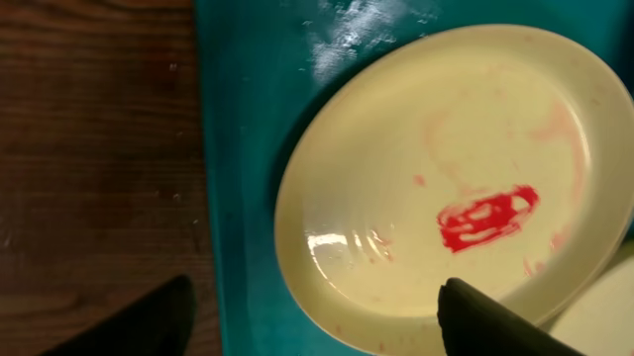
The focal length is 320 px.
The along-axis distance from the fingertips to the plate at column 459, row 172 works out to 8.5 cm.
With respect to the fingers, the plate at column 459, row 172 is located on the right.
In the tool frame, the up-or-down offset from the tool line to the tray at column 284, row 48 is 6.1 cm up.
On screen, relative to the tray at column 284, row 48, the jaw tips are lower.
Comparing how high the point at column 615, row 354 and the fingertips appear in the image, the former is lower.
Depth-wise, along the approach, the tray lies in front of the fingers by 8.4 cm.
